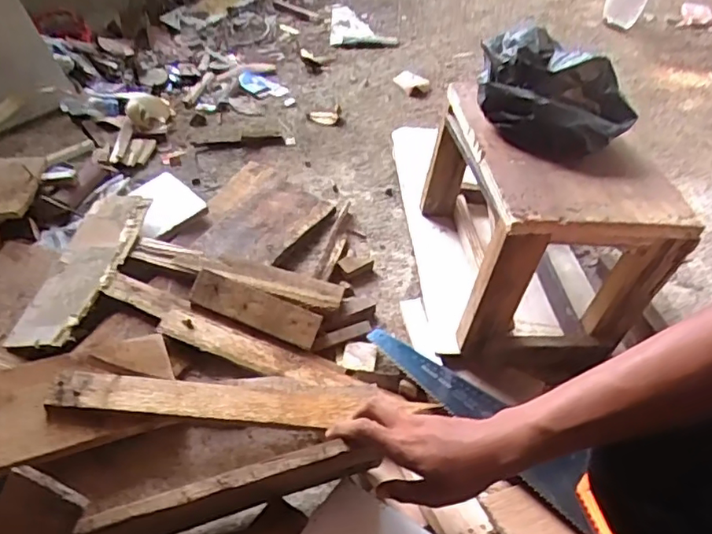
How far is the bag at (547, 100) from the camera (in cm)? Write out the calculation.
Edge pixels: (478, 105), (630, 105)
Physical size: about 19.0 cm
Size in pixels = 630 - 478 = 152 px
Focal length: about 590 px
Distance from the camera = focal length * physical size / size in pixels = 590 * 19.0 / 152 = 73.8 cm
